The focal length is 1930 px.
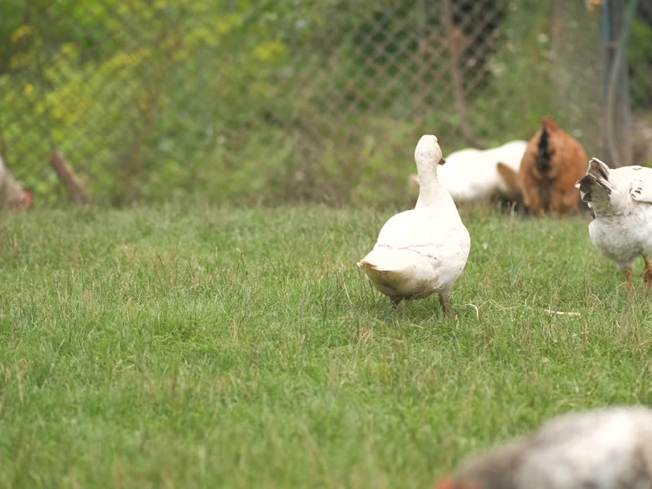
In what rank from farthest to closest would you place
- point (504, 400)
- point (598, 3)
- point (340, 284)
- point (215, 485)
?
point (598, 3) → point (340, 284) → point (504, 400) → point (215, 485)

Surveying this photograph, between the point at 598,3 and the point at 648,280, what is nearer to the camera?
the point at 648,280

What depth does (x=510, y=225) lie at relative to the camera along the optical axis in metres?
14.3

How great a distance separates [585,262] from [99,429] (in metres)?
5.68

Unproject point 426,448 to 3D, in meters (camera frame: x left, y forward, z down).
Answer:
(-0.34, 6.58, 0.70)

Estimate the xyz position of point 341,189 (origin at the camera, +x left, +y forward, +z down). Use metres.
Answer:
(-0.15, 18.34, -0.53)

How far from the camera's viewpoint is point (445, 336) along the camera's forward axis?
29.9ft

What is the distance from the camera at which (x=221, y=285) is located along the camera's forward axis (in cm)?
1063

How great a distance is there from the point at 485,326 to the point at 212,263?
3207mm

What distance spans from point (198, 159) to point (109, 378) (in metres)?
12.0

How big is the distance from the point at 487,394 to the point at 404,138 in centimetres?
1171

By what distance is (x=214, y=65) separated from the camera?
65.1 feet

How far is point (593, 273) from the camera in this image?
11.8 meters

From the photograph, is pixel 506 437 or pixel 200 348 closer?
pixel 506 437

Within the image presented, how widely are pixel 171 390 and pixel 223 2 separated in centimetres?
1353

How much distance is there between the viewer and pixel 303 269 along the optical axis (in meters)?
11.3

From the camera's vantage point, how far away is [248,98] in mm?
19893

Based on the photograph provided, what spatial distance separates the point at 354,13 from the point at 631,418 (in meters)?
14.6

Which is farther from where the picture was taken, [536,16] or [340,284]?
[536,16]

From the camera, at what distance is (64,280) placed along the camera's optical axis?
35.9 feet

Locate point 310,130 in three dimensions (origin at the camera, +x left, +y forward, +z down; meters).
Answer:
(0.16, 18.91, -1.12)

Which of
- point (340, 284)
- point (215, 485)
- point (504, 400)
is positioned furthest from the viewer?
point (340, 284)

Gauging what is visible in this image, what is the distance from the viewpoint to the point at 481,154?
17258mm
